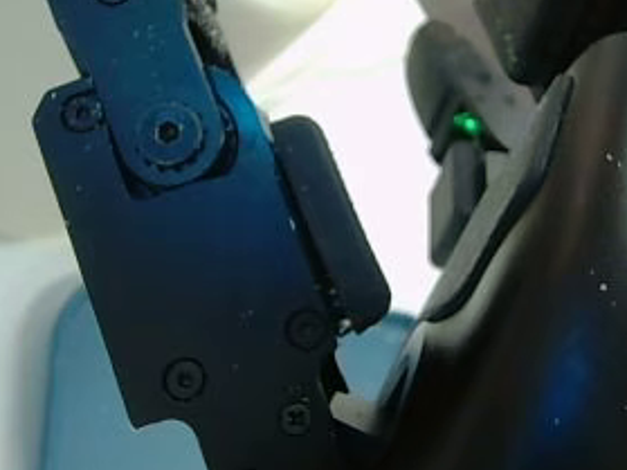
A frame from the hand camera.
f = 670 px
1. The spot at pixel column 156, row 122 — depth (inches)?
Maybe 2.9in.
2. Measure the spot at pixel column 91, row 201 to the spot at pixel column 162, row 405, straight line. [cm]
That's roughly 2.2cm.
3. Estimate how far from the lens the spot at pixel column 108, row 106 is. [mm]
About 74mm from the camera.
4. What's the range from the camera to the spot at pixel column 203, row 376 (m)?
0.072m from the camera.
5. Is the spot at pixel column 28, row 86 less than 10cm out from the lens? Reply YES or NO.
NO
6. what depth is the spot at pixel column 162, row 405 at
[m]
Roughly 0.072m from the viewpoint.
